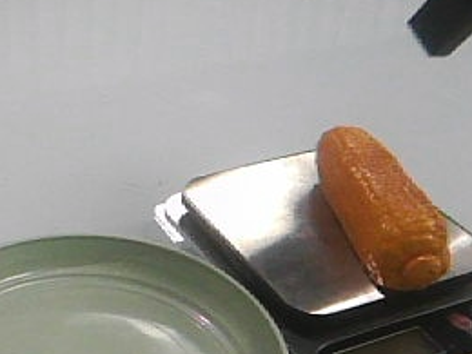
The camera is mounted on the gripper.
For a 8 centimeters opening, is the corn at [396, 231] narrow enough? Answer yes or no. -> Yes
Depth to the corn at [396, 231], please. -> Maybe 44.6 centimeters.
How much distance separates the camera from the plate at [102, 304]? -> Around 49.6 centimeters.
